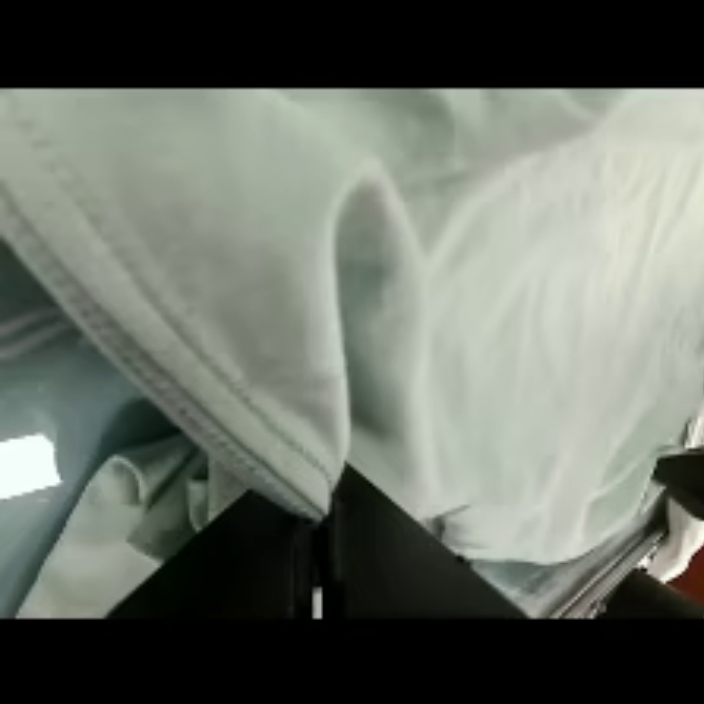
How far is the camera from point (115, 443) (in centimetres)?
17.0

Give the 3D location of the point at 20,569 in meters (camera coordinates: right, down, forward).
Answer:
(-0.074, 0.049, 0.167)

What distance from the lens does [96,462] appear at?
0.169m

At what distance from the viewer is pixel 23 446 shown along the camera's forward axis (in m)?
0.154

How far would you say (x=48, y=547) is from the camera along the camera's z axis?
17.0 centimetres

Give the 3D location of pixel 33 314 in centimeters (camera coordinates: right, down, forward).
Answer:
(-6.1, -0.7, 14.3)

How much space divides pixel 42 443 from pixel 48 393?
0.039 feet

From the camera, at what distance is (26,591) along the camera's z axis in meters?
0.170

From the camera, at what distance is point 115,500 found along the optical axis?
17.2cm

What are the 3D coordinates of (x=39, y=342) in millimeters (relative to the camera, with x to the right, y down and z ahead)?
(-61, -2, 146)

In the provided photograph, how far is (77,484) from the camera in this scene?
168 millimetres

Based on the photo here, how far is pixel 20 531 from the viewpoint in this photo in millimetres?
162

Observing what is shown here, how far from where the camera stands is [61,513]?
0.168m
